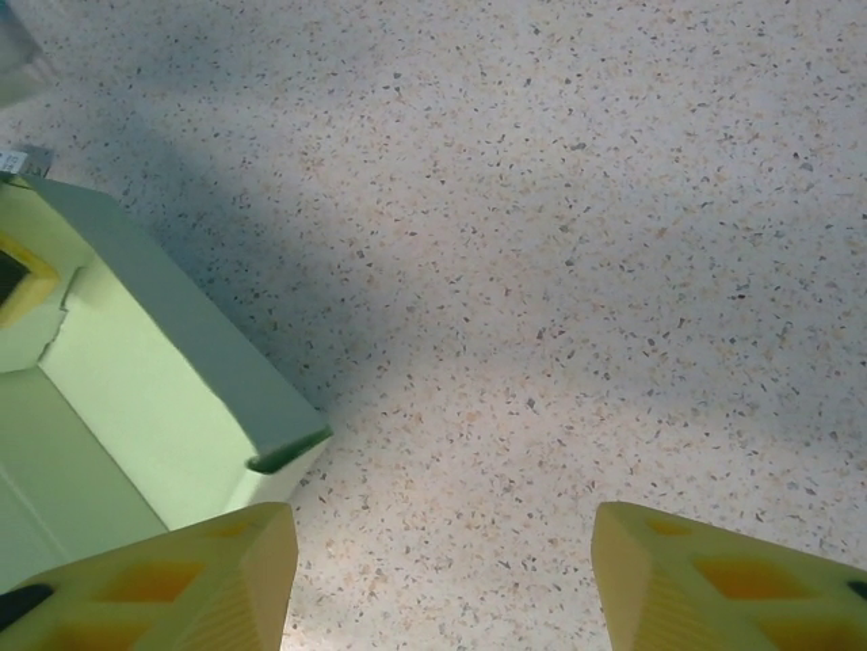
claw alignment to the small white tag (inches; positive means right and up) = [-10.0, 1.0]
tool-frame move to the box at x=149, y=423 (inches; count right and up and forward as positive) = [-5.1, -2.8, 4.9]
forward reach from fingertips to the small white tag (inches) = 10.4
